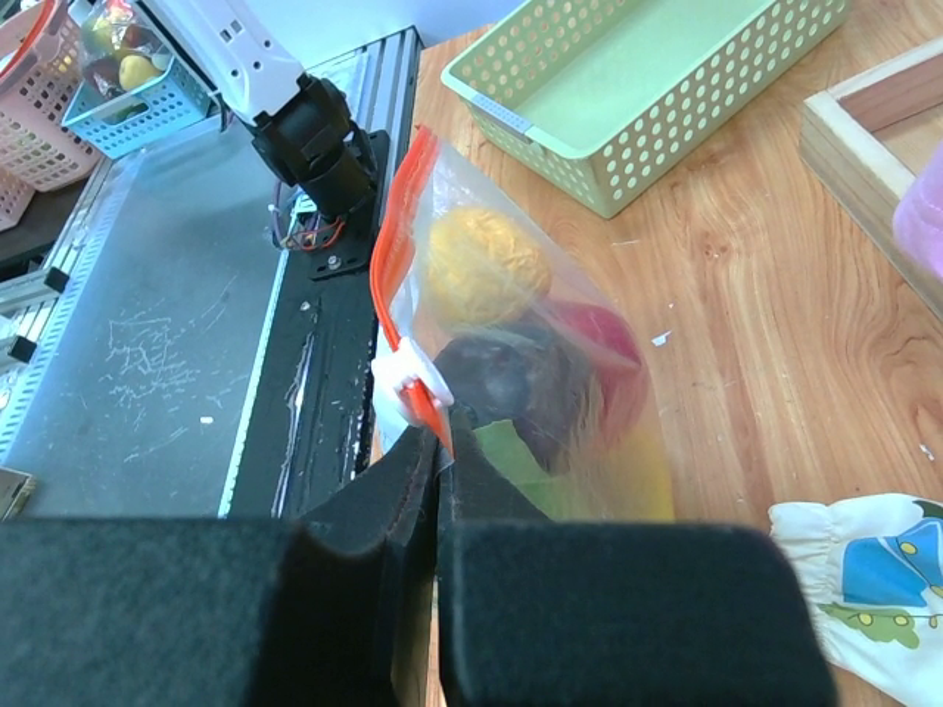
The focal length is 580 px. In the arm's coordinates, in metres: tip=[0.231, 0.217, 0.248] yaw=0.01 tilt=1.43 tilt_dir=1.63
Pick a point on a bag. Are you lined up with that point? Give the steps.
Bag: pixel (498, 332)
Spot straight below the gripper: (442, 425)
Offset right in the image ≈ 0.009 m
Offset up in the image ≈ 0.041 m
Image right, in the arm's axes = (cos(yaw), sin(yaw)) = (cos(0.01), sin(0.01)) = (1.000, 0.010)
Image up, in the arm's axes = (-sin(yaw), cos(yaw)) = (-0.010, 1.000)
Move = offset right · image right + offset up · image up = 0.009 · (1.000, 0.010) + 0.041 · (-0.010, 1.000) = (0.009, 0.041) m
Target = tip + move = (0.231, 0.217) + (0.009, 0.041) = (0.240, 0.258) m
Length of the move = √(0.009² + 0.041²) = 0.042 m
Lined up (within 0.02 m)? 0.042 ≥ 0.02, so no
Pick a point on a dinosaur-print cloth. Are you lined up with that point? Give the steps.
Dinosaur-print cloth: pixel (865, 556)
Spot straight below the gripper: (442, 425)
Offset right in the image ≈ 0.131 m
Offset up in the image ≈ -0.005 m
Image right, in the arm's axes = (cos(yaw), sin(yaw)) = (cos(0.01), sin(0.01)) = (1.000, 0.010)
Image up, in the arm's axes = (-sin(yaw), cos(yaw)) = (-0.010, 1.000)
Move = offset right · image right + offset up · image up = 0.131 · (1.000, 0.010) + (-0.005) · (-0.010, 1.000) = (0.131, -0.004) m
Target = tip + move = (0.231, 0.217) + (0.131, -0.004) = (0.362, 0.213) m
Length of the move = √(0.131² + (-0.004)²) = 0.131 m
Lined up (within 0.02 m)? 0.131 ≥ 0.02, so no
